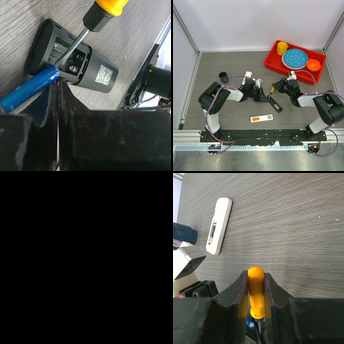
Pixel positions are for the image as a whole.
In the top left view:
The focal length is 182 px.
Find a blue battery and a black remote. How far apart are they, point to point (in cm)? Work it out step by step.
Blue battery: pixel (30, 88), depth ≈ 11.3 cm
Black remote: pixel (72, 62), depth ≈ 15.1 cm
Gap in the image plane ≈ 3.2 cm
Depth gap = 15.1 - 11.3 = 3.8 cm
Distance = sqrt(gap in the image plane^2 + depth gap^2) = sqrt(3.2^2 + 3.8^2) = 5.0 cm
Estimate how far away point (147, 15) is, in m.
0.342
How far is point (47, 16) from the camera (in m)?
0.128
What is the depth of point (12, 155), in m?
0.030
